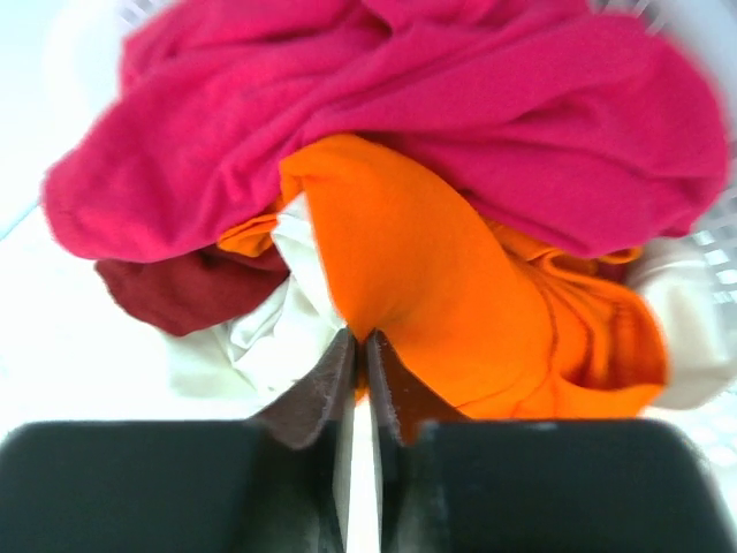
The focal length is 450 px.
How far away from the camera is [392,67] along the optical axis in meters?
0.16

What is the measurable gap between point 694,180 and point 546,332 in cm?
8.5

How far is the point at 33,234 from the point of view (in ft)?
1.24

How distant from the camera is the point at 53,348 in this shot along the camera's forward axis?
0.38 m

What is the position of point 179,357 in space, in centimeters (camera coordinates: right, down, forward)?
(-8.5, 3.6, 20.3)

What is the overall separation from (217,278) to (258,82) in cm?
8.4

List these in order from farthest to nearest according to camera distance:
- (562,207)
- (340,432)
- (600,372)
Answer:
(600,372) → (562,207) → (340,432)

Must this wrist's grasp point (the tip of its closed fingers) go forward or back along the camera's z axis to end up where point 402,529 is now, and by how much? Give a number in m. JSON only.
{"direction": "back", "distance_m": 0.092}

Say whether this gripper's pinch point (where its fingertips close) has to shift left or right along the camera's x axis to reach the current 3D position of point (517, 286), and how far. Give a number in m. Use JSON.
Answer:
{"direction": "right", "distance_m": 0.059}

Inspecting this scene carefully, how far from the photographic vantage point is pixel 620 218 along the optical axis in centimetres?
16.9

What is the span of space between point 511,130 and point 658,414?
0.14m

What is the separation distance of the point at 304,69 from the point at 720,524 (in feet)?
0.63

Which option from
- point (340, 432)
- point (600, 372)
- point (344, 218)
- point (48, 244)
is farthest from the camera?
point (48, 244)

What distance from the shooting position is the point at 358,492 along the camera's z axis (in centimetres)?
30.8

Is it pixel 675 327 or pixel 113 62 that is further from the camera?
pixel 113 62

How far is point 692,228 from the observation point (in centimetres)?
19.0

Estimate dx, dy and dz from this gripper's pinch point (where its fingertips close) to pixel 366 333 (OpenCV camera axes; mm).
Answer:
(2, -3, -9)

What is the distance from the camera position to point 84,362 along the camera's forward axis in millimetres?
370

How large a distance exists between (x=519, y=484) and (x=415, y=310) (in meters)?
0.12

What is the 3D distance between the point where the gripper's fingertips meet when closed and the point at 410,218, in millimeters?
43

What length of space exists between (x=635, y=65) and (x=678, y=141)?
1.35 inches

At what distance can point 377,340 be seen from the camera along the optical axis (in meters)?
0.13

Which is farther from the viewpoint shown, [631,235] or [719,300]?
[719,300]

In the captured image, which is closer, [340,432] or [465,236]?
[340,432]

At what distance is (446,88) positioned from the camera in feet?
0.52

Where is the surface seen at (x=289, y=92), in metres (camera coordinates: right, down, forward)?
(-0.031, -0.073, 0.178)

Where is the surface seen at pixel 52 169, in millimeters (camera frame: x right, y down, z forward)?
(-127, -44, 180)
